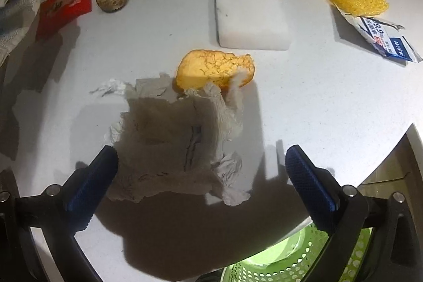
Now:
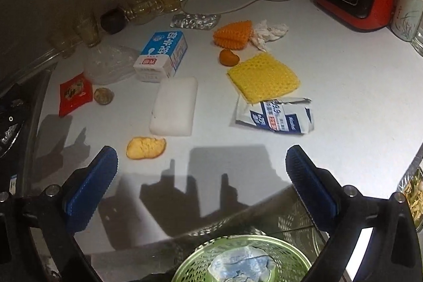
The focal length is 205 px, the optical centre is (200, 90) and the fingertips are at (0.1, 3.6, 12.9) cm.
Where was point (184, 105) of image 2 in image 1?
[272, 3]
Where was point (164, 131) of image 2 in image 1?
[251, 37]
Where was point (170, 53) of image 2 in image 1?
out of view
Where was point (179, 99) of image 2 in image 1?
out of view
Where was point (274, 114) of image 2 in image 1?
[378, 34]
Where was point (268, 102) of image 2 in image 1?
[367, 18]
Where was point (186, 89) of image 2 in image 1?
out of view
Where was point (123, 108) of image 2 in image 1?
[150, 12]
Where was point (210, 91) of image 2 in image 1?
out of view
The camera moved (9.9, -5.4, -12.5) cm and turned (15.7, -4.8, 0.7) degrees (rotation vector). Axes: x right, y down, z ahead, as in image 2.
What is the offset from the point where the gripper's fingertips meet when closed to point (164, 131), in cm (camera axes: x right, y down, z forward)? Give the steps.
In image 1: (251, 37)
Lens distortion: small
Without the rotation = (251, 37) rotated by (-15.7, 4.8, -0.7) degrees = (267, 93)
Disparity in x = 267 - 164 = 103 px
Pixels from centre = 267 - 200 = 67 px
Depth = (focal length × move right - pixels from centre × move ahead) / disparity = (205 × 9.9 - 67 × (-12.5)) / 103 = (2029.5 - (-837.5)) / 103 = 2867 / 103 = 27.8 cm
Right of the camera ≈ -5.1 cm
Down from the camera ≈ 5.6 cm
From the fingertips = (right, down, depth) - fingertips = (-5.1, 5.6, 27.8) - (0.1, 3.6, 12.9) = (-5.2, 2.0, 14.9) cm
If I closed now, would that point be between the fingertips? no
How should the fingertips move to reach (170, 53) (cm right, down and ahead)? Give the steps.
In image 1: out of view, so can't triangulate
Depth by eye ≈ 34.6 cm
Right of the camera ≈ -5.3 cm
Down from the camera ≈ -6.3 cm
From the fingertips = (right, down, depth) - fingertips = (-5.3, -6.3, 34.6) - (0.1, 3.6, 12.9) = (-5.4, -9.9, 21.7) cm
If I closed now, would that point be between the fingertips? no
